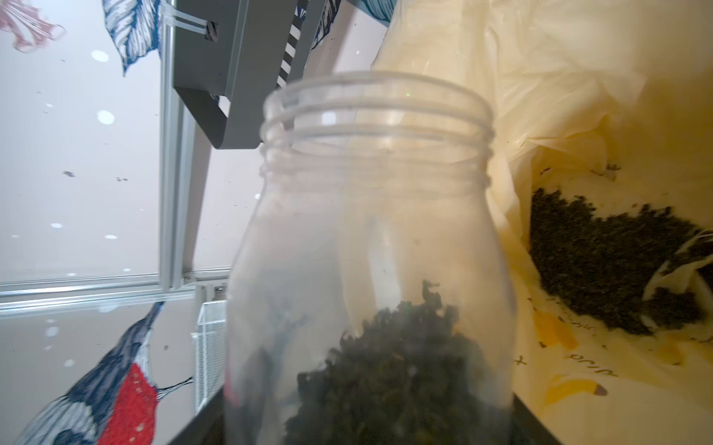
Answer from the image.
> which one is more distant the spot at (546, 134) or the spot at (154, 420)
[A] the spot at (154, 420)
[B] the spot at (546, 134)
A
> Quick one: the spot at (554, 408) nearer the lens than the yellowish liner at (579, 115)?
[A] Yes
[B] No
A
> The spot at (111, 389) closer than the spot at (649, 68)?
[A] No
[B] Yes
A
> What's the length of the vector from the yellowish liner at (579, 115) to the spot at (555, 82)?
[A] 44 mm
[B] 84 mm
B
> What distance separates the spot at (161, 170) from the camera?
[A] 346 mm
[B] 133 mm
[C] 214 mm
A
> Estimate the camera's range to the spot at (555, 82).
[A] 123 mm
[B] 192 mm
B
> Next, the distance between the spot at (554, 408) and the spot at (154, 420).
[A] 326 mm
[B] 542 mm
B
